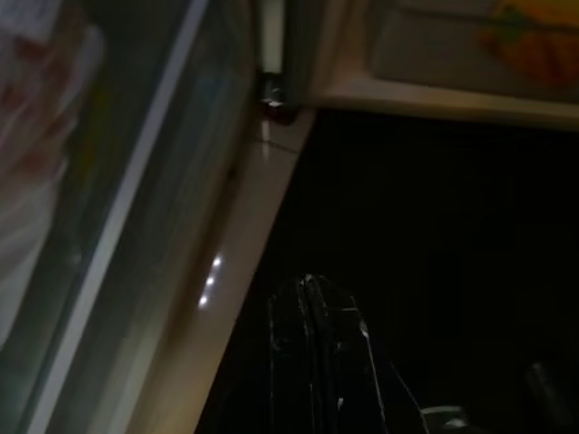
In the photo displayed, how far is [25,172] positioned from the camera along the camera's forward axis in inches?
14.43

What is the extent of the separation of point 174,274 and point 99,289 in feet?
0.899

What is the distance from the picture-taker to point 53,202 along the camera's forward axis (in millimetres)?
393

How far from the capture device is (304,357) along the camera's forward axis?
0.263 ft

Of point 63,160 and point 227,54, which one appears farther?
point 227,54

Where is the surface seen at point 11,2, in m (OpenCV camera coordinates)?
(-0.168, -0.130, 0.326)

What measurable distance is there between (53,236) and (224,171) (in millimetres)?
359

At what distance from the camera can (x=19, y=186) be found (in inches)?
14.42

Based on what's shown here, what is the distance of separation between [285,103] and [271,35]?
14.8 cm

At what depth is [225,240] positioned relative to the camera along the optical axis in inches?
30.73

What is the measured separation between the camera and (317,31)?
0.511 metres

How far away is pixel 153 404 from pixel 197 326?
0.405ft

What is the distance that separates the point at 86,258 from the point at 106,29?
0.591ft

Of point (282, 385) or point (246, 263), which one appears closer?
point (282, 385)

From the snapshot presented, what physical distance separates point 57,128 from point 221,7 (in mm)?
179

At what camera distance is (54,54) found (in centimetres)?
36.4

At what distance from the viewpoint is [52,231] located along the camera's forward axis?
15.92 inches

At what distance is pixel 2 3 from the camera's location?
0.325 m

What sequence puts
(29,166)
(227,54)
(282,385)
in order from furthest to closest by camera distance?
1. (227,54)
2. (29,166)
3. (282,385)

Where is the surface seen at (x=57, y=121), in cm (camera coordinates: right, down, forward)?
(-16.3, -6.8, 38.3)

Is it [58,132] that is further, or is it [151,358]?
[151,358]

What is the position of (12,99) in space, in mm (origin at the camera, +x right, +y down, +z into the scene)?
(-175, -75, 342)

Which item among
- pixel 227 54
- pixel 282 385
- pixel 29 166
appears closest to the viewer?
pixel 282 385
